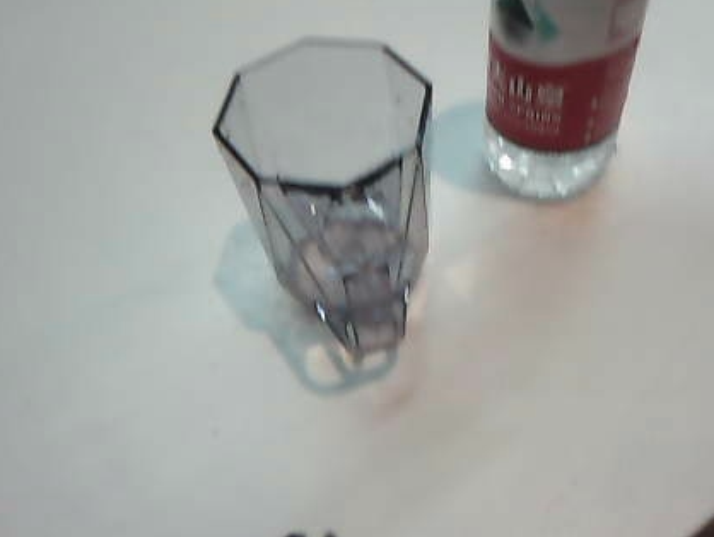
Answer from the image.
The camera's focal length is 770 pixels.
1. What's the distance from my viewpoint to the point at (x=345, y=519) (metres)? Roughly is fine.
0.29 m
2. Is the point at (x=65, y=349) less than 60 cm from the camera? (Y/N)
Y
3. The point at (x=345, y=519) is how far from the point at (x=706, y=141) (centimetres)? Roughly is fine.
26 cm
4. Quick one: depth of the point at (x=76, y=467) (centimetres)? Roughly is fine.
32 cm
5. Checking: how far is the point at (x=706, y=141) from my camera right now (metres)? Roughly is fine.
0.38 m
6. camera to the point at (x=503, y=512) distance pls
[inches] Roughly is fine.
11 in
